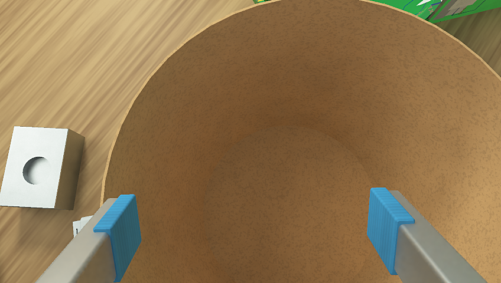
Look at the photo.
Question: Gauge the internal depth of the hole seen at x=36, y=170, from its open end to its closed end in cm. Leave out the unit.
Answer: 0.6

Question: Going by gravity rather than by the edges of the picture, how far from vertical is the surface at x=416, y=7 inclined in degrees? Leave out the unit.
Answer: 20

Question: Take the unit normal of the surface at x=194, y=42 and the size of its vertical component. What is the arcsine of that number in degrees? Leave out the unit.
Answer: 1

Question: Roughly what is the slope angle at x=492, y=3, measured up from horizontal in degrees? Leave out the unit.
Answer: 90

